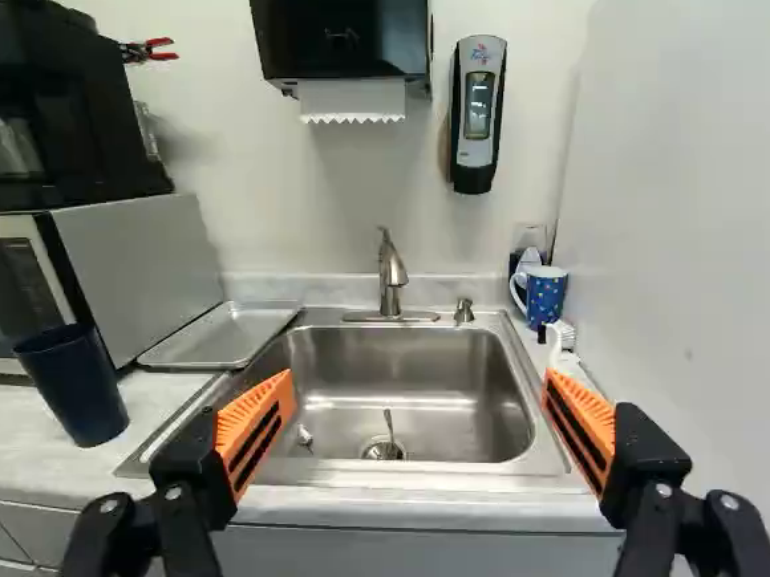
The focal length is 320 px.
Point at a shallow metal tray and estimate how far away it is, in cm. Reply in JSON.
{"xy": [222, 340], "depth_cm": 74.6}
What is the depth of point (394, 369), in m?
0.839
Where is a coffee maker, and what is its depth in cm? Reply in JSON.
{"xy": [60, 133], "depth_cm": 54.2}
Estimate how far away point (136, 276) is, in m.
0.623
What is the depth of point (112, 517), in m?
0.096
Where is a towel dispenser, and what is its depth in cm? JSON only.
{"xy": [325, 27], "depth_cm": 51.8}
